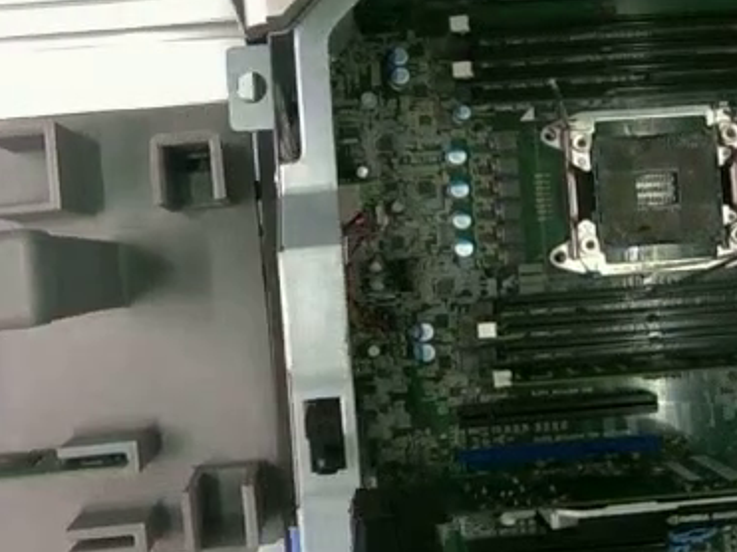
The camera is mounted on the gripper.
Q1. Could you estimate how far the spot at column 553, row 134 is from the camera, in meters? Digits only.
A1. 0.362

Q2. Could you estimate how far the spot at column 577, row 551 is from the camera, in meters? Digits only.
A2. 0.362

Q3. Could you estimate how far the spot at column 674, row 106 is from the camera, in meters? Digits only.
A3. 0.363

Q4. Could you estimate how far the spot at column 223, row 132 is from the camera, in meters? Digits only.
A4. 0.366

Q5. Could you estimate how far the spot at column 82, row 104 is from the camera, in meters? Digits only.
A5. 0.367

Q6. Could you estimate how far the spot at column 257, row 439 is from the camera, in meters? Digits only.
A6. 0.370

